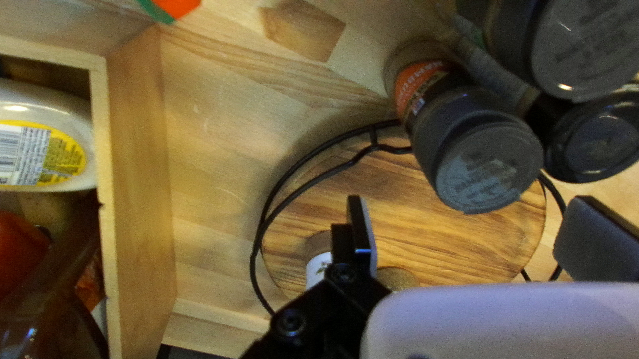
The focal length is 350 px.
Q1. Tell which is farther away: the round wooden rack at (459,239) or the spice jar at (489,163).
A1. I'd go with the round wooden rack.

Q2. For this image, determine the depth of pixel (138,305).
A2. I'd say 24 cm.

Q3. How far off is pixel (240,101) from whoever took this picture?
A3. It's about 23 cm away.

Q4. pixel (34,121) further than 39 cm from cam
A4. No

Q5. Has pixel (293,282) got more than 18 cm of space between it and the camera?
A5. Yes

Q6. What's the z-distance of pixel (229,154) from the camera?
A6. 26 cm.

